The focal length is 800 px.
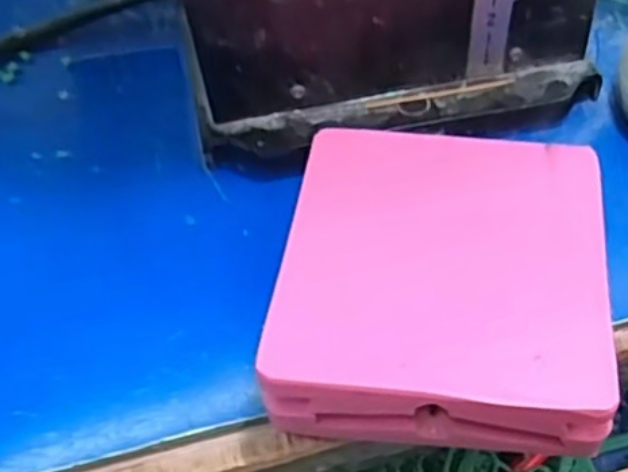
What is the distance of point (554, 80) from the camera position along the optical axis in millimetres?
310

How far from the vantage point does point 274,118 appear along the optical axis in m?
0.31

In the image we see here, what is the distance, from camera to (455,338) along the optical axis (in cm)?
23.0

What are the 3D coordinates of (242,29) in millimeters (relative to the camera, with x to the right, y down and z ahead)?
(-22, -68, 280)

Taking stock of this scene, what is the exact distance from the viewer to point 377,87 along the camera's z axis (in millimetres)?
308

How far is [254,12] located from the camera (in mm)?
275

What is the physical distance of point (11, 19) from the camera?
1.258 ft

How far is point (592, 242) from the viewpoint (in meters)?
0.25

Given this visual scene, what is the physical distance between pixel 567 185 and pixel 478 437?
0.310ft

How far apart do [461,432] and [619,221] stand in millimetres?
110

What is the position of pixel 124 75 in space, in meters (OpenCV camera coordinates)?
(-0.075, -0.065, 0.352)

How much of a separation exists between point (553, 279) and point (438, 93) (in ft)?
0.33

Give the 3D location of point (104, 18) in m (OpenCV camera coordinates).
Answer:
(-0.087, -0.093, 0.375)

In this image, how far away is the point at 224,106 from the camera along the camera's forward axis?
0.993 ft

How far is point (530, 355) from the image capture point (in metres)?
0.22

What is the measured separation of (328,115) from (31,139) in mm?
115
